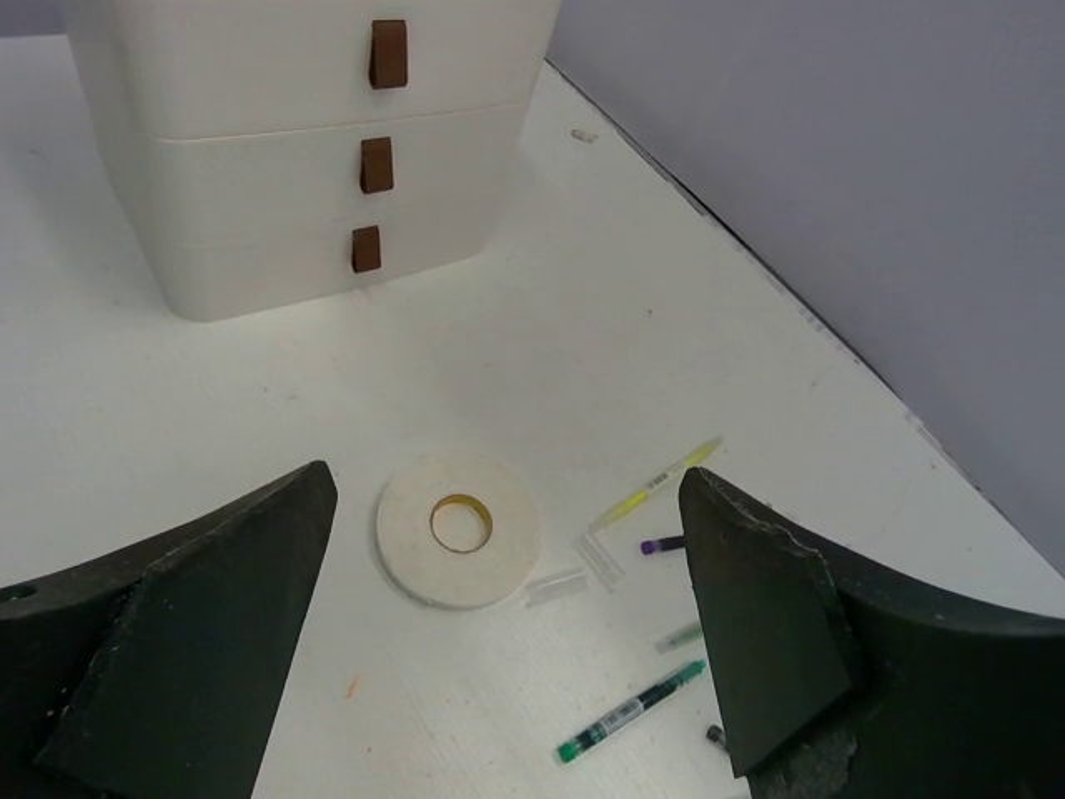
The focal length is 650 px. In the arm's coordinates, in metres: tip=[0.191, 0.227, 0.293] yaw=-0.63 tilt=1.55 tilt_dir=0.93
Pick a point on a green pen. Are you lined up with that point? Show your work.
Green pen: pixel (629, 711)
Spot straight below the gripper: (382, 728)
Gap right in the picture ≈ 0.147 m
Gap up in the picture ≈ 0.018 m
Picture right, in the arm's axes = (cos(yaw), sin(yaw)) = (cos(-0.63), sin(-0.63)) = (0.808, -0.589)
Picture up, in the arm's axes = (-sin(yaw), cos(yaw)) = (0.589, 0.808)
Move = gap right * picture right + gap up * picture up = 0.147 * (0.808, -0.589) + 0.018 * (0.589, 0.808) = (0.129, -0.072) m
New position = tip + move = (0.191, 0.227) + (0.129, -0.072) = (0.320, 0.155) m
Distance to move = sqrt(0.129^2 + (-0.072)^2) = 0.148 m
Lined up (within 0.02 m)? 0.148 >= 0.02, so no
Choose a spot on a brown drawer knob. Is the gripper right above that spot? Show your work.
Brown drawer knob: pixel (368, 237)
Spot straight below the gripper: (382, 728)
Gap right in the picture ≈ -0.062 m
Gap up in the picture ≈ 0.317 m
Picture right, in the arm's axes = (cos(yaw), sin(yaw)) = (cos(-0.63), sin(-0.63)) = (0.808, -0.589)
Picture up, in the arm's axes = (-sin(yaw), cos(yaw)) = (0.589, 0.808)
Move = gap right * picture right + gap up * picture up = -0.062 * (0.808, -0.589) + 0.317 * (0.589, 0.808) = (0.137, 0.293) m
New position = tip + move = (0.191, 0.227) + (0.137, 0.293) = (0.328, 0.520) m
Distance to move = sqrt(0.137^2 + 0.293^2) = 0.323 m
Lined up (within 0.02 m)? 0.323 >= 0.02, so no
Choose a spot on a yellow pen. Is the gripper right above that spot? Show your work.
Yellow pen: pixel (701, 453)
Spot straight below the gripper: (382, 728)
Gap right in the picture ≈ 0.228 m
Gap up in the picture ≈ 0.221 m
Picture right, in the arm's axes = (cos(yaw), sin(yaw)) = (cos(-0.63), sin(-0.63)) = (0.808, -0.589)
Picture up, in the arm's axes = (-sin(yaw), cos(yaw)) = (0.589, 0.808)
Move = gap right * picture right + gap up * picture up = 0.228 * (0.808, -0.589) + 0.221 * (0.589, 0.808) = (0.314, 0.044) m
New position = tip + move = (0.191, 0.227) + (0.314, 0.044) = (0.505, 0.271) m
Distance to move = sqrt(0.314^2 + 0.044^2) = 0.317 m
Lined up (within 0.02 m)? 0.317 >= 0.02, so no
